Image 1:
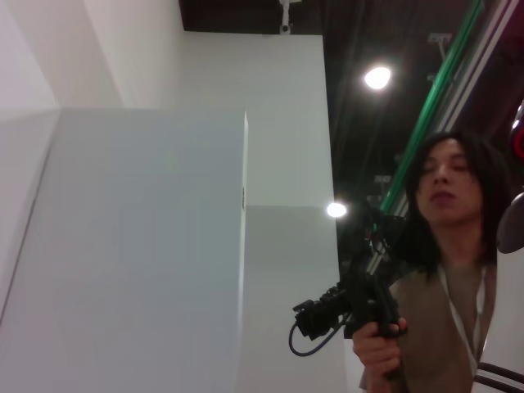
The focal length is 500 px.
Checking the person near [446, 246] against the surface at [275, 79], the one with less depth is the person near [446, 246].
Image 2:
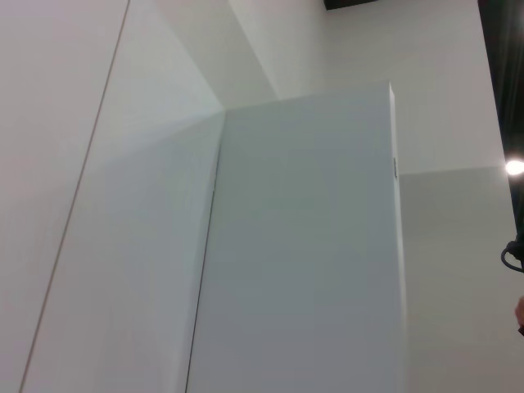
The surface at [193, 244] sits 92.1 cm from the camera.
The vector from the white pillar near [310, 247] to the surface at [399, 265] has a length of 15.6 cm.
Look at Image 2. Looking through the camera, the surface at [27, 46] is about 59.9 cm away.
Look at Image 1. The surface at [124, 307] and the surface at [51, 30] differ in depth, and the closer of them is the surface at [124, 307].
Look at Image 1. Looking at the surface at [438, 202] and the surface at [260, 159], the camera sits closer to the surface at [438, 202].
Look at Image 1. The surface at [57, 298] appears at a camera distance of 77.9 cm.
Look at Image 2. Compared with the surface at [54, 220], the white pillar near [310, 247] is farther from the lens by 29.1 cm.
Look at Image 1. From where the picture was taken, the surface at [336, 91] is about 380.9 cm away.
